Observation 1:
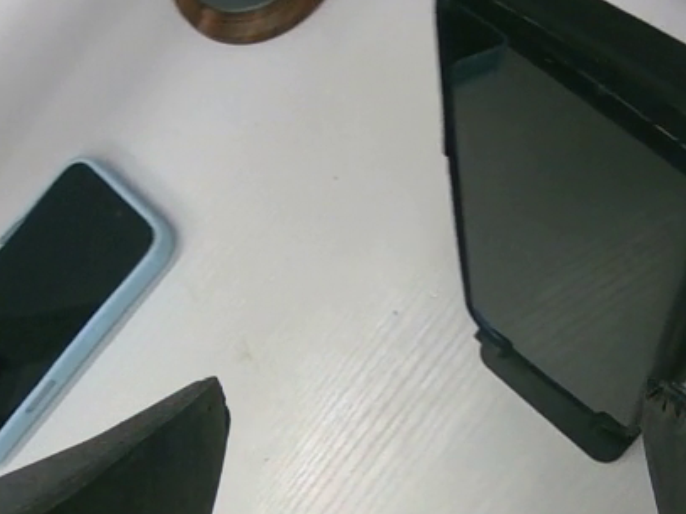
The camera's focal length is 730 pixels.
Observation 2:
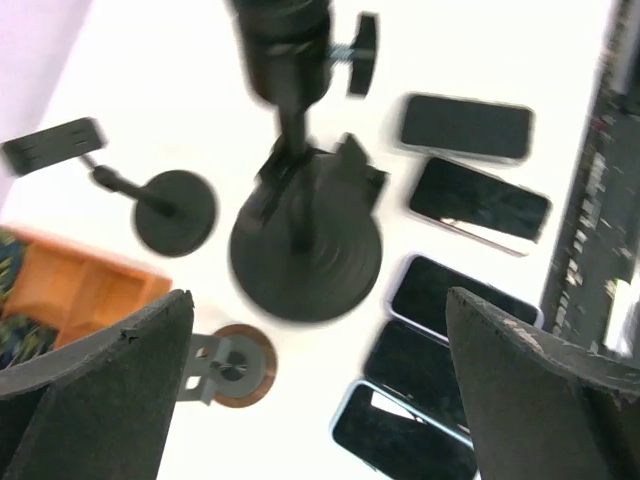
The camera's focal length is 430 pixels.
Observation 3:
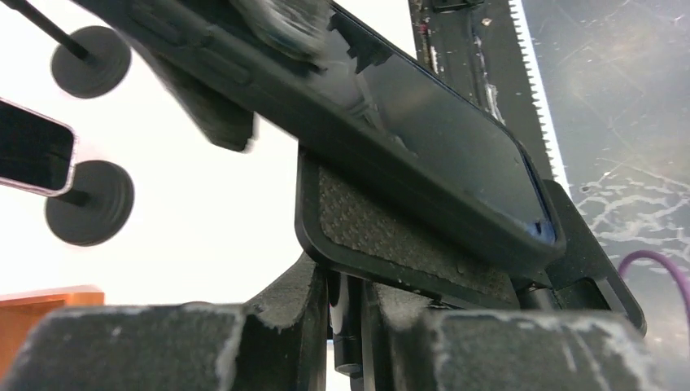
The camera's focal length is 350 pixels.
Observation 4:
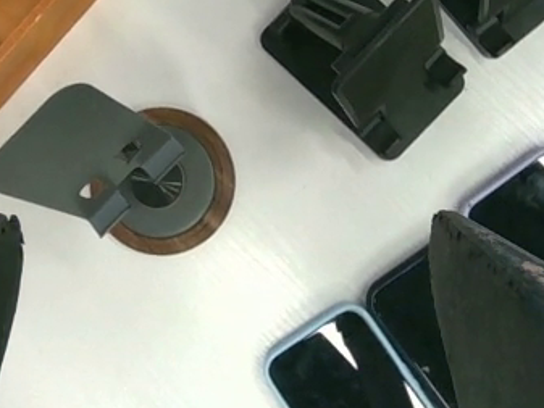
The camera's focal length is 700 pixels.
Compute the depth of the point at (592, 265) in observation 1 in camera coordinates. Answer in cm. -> 17.4 cm
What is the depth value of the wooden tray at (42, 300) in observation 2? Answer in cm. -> 55.7 cm
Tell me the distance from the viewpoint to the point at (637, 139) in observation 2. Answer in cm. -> 46.6 cm
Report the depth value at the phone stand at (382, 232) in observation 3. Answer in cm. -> 9.1 cm
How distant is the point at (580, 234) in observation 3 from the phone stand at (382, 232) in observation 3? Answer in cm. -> 8.3 cm
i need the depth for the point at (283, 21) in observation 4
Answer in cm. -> 41.9 cm
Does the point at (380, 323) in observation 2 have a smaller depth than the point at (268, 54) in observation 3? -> no
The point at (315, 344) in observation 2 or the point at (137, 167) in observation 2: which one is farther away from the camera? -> the point at (137, 167) in observation 2
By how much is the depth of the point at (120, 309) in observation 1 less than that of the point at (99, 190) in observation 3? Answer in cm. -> 9.1 cm
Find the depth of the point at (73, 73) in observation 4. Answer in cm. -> 44.6 cm
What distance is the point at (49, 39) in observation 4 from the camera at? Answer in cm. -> 42.9 cm
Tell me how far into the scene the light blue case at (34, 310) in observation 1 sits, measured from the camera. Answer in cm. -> 36.3 cm
